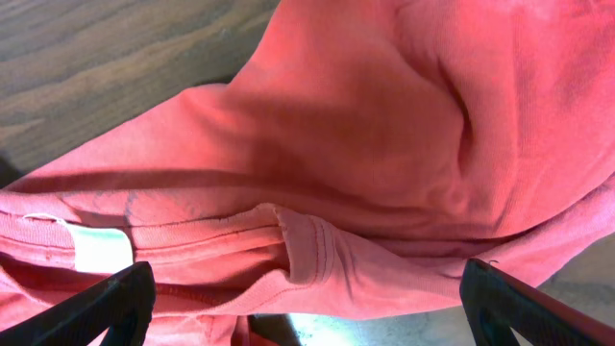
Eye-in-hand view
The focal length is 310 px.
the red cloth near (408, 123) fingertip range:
11.1 cm
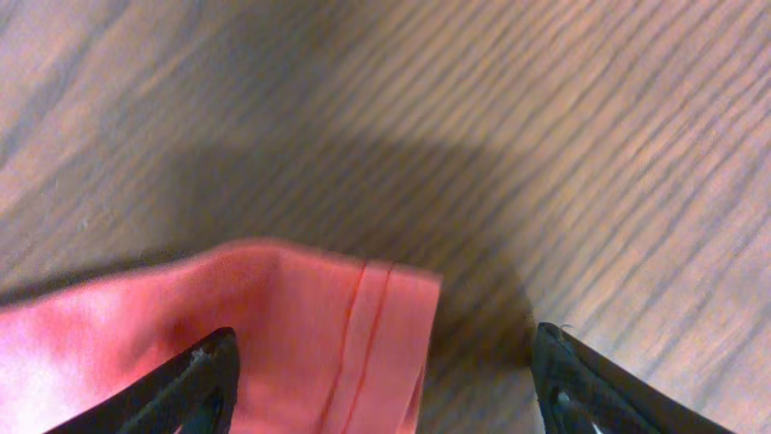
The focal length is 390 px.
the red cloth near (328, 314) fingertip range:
1.7 cm
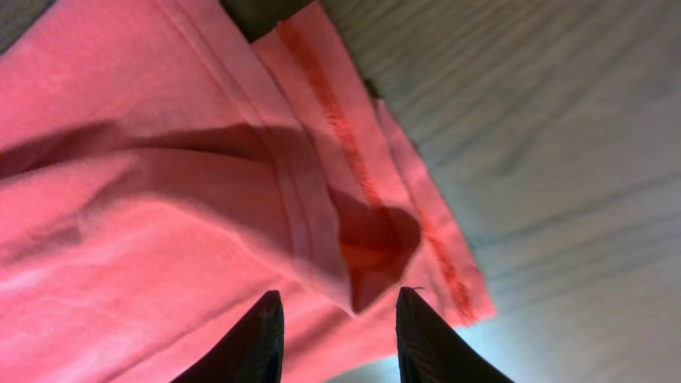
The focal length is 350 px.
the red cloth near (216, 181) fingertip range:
8.6 cm
